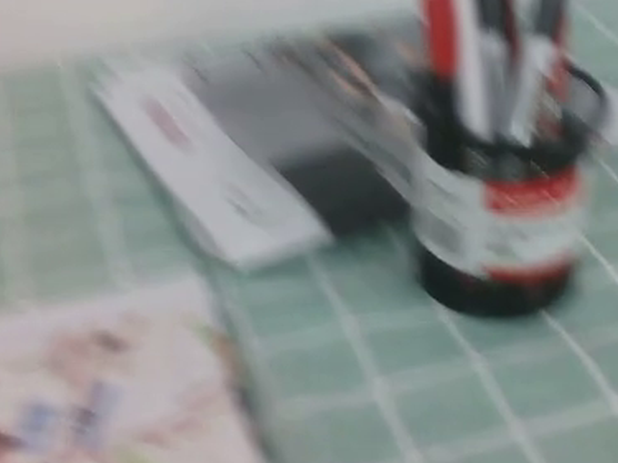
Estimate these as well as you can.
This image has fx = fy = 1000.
the holder @ (500, 224) depth (from camera): 45.6 centimeters.
Euclidean the holder @ (500, 224)–the surface at (272, 188): 15.6 centimeters.
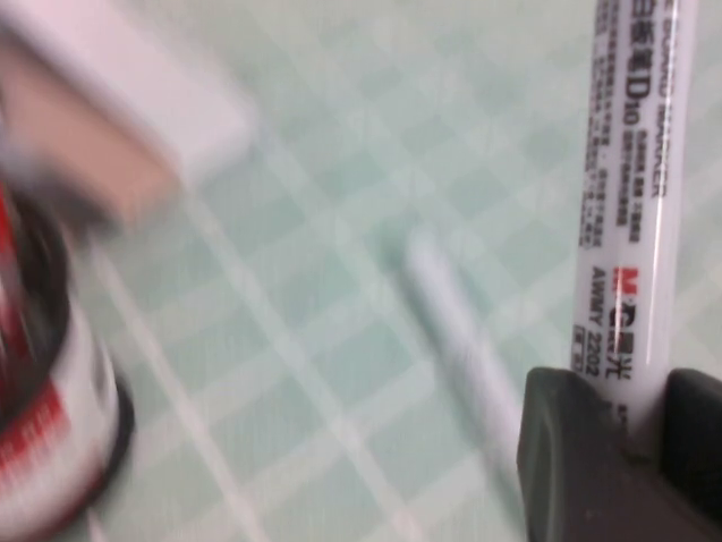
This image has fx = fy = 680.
the pen @ (634, 203) depth (from camera): 10.2 centimeters.
Euclidean the surface at (512, 259)–the pen @ (634, 203): 22.9 centimeters.
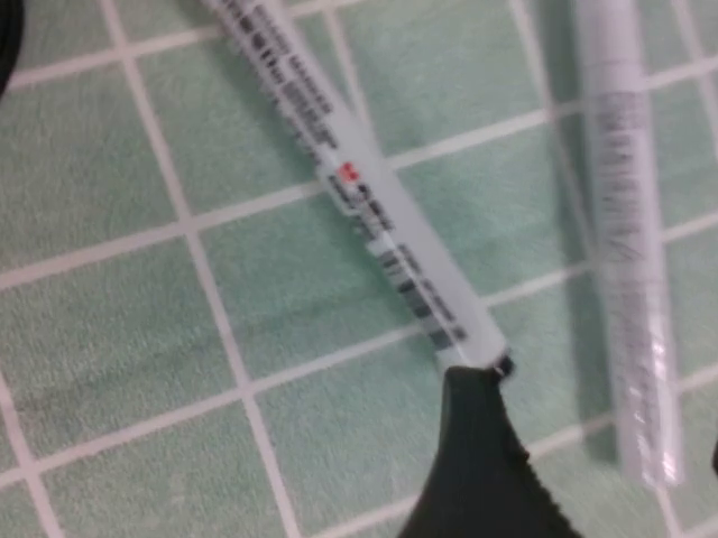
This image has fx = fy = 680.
the pen @ (370, 206) depth (from camera): 14.4 centimeters.
Euclidean the surface at (553, 135)–the pen @ (370, 206): 5.6 centimeters.
